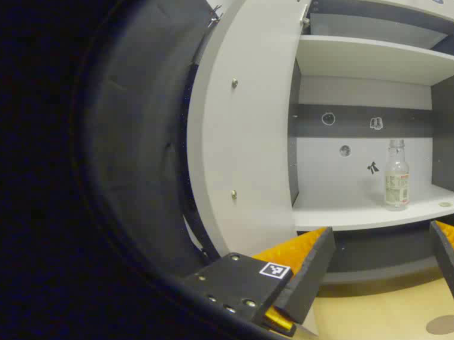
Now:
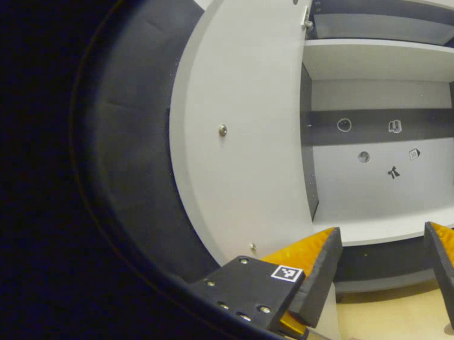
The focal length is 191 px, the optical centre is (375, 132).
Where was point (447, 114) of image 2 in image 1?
[427, 115]
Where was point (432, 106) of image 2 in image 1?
[413, 107]
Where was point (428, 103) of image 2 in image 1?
[409, 103]
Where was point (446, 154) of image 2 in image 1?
[424, 152]
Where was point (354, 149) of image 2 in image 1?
[336, 142]
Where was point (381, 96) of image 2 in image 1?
[365, 94]
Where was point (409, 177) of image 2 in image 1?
[388, 172]
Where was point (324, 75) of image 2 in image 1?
[314, 70]
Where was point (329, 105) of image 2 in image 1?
[315, 99]
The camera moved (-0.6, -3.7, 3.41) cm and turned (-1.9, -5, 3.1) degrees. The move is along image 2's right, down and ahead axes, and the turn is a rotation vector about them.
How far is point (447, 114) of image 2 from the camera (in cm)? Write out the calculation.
Match in image 1: (427, 115)
Lens distortion: small
With the camera's turn undone = (427, 115) rotated by (1.9, 5, -3.1) degrees = (444, 105)
Parallax in y = 105 - 114 = -9 px, too small to triangulate
Estimated depth: about 65.5 cm
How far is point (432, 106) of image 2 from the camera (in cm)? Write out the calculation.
Match in image 1: (413, 107)
Lens distortion: small
With the camera's turn undone = (413, 107) rotated by (1.9, 5, -3.1) degrees = (429, 97)
Parallax in y = 97 - 106 = -9 px, too small to triangulate
Estimated depth: about 64.5 cm
